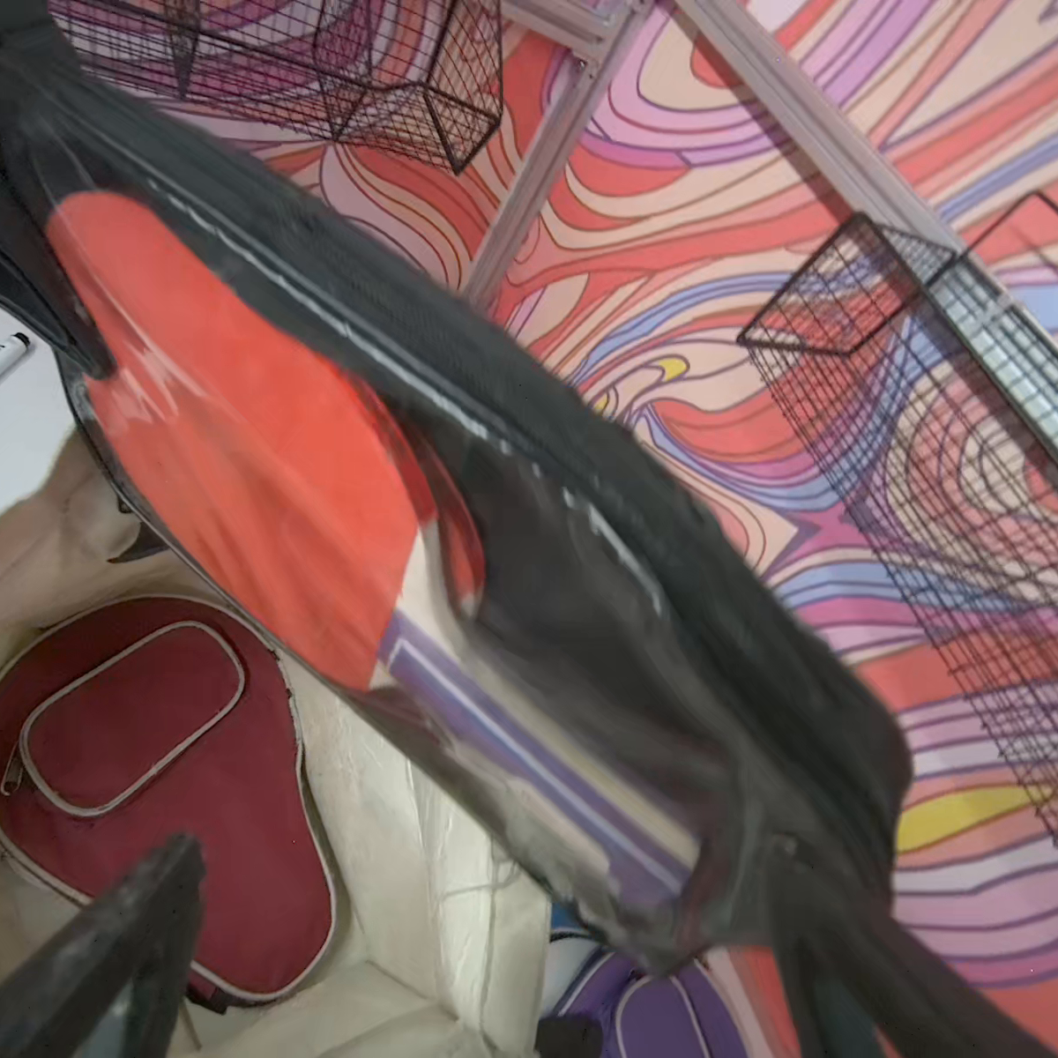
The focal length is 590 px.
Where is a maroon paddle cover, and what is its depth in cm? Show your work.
Position in the image: (151, 734)
Endpoints: (15, 658), (339, 903)
Size in pixels = √((339 − 15)² + (903 − 658)²) = 406 px
True size ≈ 27.9 cm
Depth = focal length × true size ÷ size in pixels = 590 × 27.9 ÷ 406 = 40.5 cm
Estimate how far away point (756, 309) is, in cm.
56.3
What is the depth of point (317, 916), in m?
0.426
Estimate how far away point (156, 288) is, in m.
0.155
